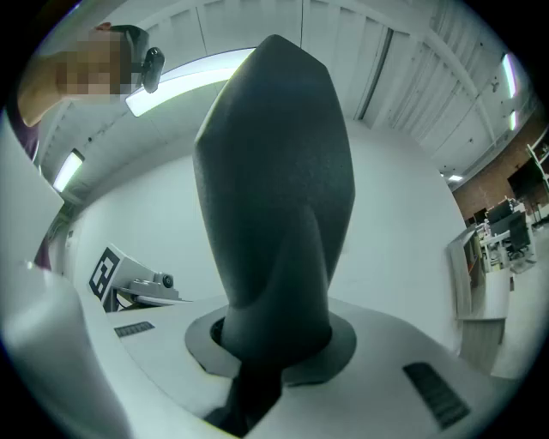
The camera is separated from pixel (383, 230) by 64.1 cm.
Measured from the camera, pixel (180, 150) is 103.1 cm away.
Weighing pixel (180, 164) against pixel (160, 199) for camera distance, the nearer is pixel (160, 199).
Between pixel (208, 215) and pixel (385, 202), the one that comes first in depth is pixel (208, 215).
